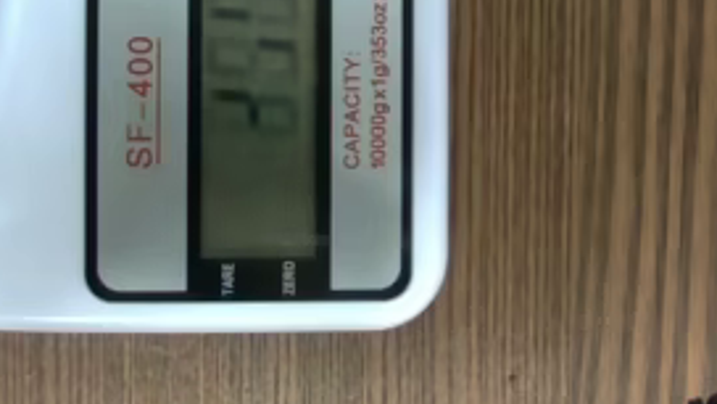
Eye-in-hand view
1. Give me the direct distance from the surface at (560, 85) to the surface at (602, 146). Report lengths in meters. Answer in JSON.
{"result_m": 0.014}
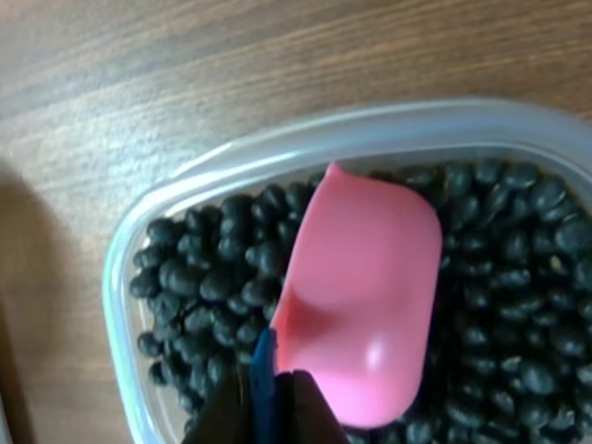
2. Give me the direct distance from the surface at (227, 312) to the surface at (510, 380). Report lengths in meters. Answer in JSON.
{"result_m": 0.086}
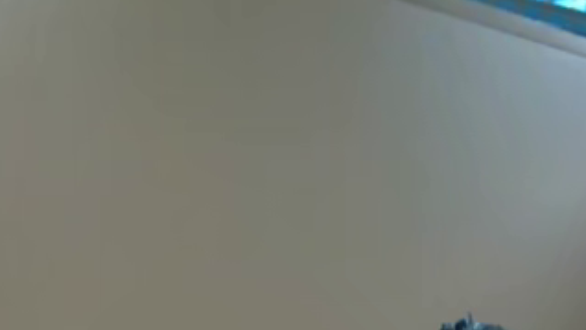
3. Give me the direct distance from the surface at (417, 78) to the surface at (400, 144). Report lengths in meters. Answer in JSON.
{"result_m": 0.096}
